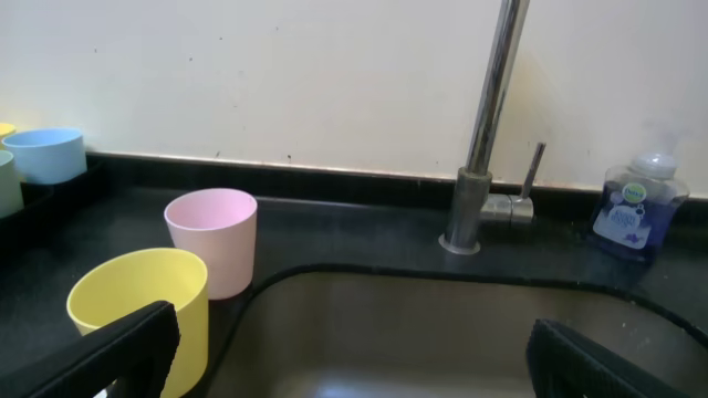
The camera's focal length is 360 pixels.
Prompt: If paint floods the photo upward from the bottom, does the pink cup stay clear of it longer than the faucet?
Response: no

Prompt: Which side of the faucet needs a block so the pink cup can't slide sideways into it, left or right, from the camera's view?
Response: left

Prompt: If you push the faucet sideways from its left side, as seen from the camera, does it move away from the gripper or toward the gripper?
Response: away from the gripper

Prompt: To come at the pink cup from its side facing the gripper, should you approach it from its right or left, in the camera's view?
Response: right

